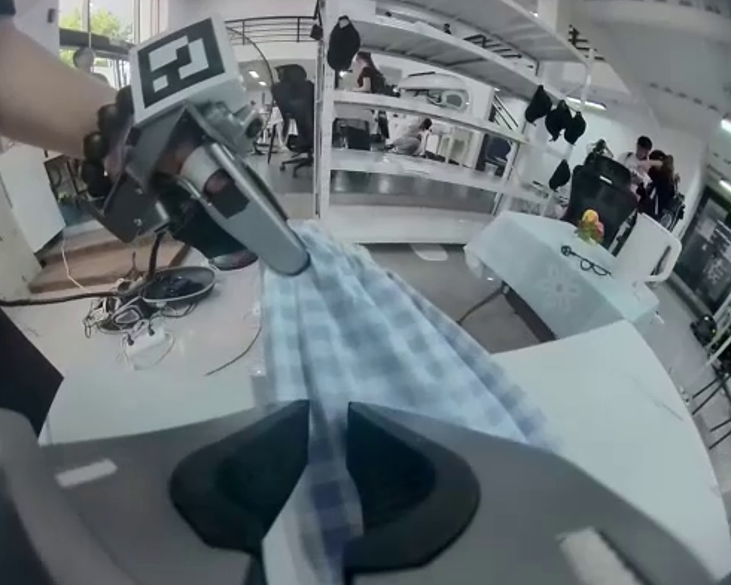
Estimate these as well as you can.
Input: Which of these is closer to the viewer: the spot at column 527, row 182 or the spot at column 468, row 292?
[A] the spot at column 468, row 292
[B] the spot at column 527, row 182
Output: A
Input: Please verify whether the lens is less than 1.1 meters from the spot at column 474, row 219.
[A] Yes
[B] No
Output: B
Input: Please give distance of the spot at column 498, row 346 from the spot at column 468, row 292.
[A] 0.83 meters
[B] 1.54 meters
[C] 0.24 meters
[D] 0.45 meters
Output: D
